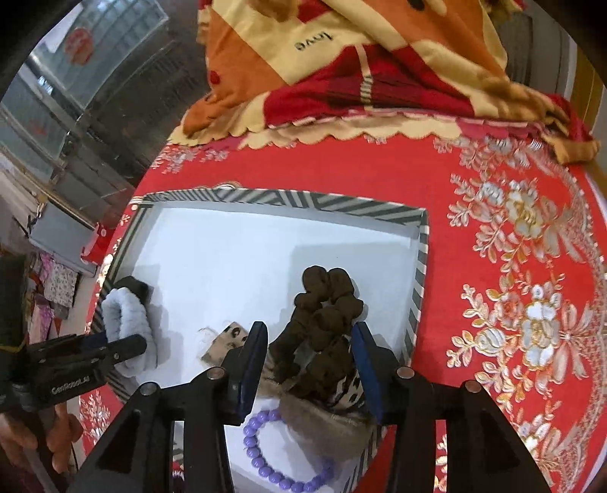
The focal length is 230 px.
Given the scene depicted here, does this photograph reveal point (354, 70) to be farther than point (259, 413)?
Yes

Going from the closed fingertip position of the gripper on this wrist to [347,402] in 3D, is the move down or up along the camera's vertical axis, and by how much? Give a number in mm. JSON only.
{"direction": "down", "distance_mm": 40}

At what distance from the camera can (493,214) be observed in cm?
15.0

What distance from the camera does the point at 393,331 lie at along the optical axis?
142 millimetres

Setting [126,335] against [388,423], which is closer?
[388,423]

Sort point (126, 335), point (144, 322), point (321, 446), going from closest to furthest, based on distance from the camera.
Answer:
point (321, 446) < point (126, 335) < point (144, 322)

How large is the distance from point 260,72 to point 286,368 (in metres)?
0.40

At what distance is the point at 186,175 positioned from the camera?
0.990ft

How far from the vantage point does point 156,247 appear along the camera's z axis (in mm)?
252

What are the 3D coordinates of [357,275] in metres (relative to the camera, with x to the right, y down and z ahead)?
(0.037, 0.005, 0.164)

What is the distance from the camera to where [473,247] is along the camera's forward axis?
0.484 ft

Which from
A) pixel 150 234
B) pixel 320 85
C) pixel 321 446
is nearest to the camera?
pixel 321 446

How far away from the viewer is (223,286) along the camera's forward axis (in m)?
0.20

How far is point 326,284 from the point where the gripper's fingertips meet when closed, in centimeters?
3.4

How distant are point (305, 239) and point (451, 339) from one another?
0.13 m

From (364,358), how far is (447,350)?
0.260ft

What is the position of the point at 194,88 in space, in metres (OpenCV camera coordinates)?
(-0.326, -0.530, 0.476)

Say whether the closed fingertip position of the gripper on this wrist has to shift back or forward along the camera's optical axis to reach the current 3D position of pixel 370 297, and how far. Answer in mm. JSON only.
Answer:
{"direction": "forward", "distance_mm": 26}

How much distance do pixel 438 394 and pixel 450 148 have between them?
0.761 ft

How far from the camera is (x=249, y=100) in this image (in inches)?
10.86

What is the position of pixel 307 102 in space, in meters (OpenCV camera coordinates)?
(0.002, -0.214, 0.246)

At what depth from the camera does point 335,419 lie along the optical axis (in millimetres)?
101

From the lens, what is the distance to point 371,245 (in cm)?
16.8

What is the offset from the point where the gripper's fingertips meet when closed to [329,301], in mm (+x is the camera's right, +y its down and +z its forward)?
(14, -16, 16)

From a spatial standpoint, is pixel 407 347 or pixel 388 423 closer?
pixel 388 423

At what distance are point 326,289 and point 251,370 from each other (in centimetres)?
7.3
